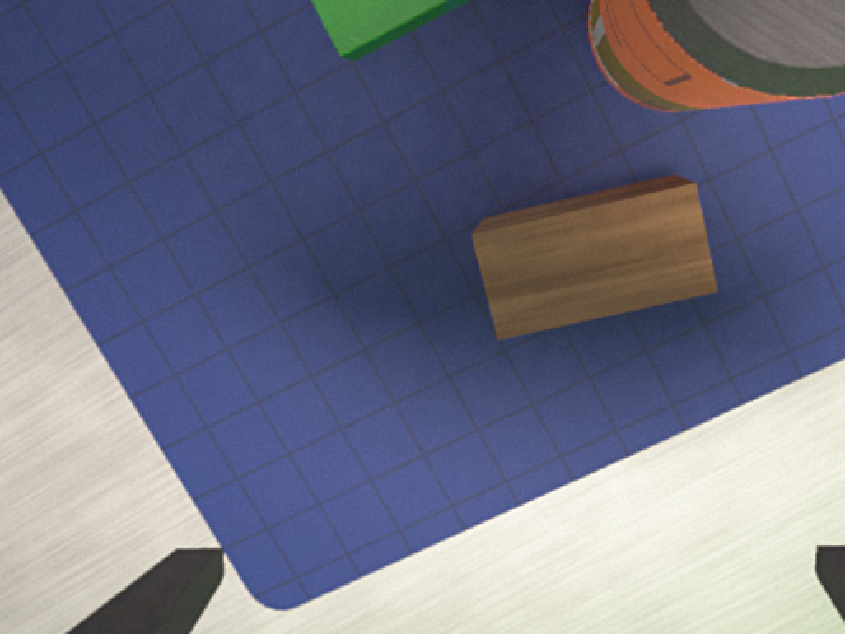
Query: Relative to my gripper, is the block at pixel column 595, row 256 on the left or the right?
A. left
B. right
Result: B
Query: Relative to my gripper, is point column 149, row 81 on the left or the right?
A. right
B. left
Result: B
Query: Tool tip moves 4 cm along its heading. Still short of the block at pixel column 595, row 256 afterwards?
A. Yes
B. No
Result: A
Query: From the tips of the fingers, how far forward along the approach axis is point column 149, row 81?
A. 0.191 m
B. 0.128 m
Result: B
